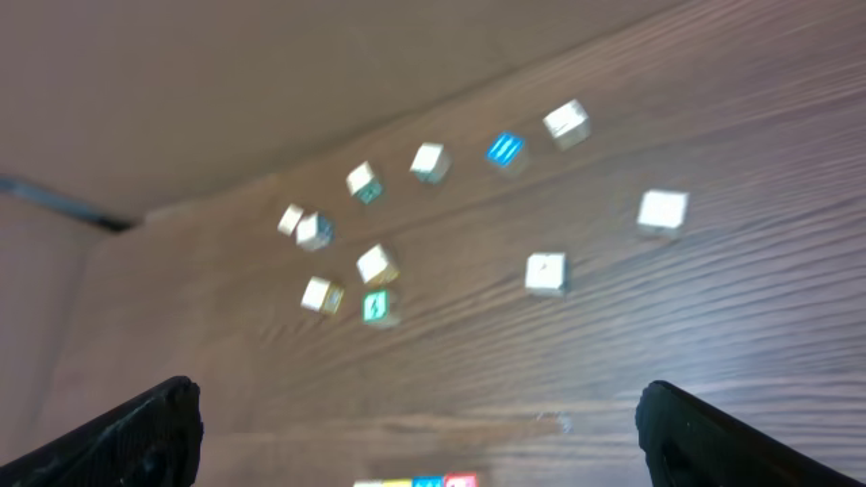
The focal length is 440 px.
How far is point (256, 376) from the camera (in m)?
0.54
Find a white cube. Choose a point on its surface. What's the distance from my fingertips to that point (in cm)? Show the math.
Where the fingertips would meet: pixel (427, 402), depth ≈ 9.5 cm
White cube: pixel (545, 264), depth ≈ 39.2 cm
Forward = object depth - fingertip depth = 39.2 - 9.5 = 29.7 cm
Right of the fingertips ≈ 10.5 cm
Down from the fingertips ≈ -1.4 cm
Distance = √(forward² + right² + down²) = √(29.7² + 10.5² + (-1.4)²) = 31.5 cm
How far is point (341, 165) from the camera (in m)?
0.61
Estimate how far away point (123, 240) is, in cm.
82.5
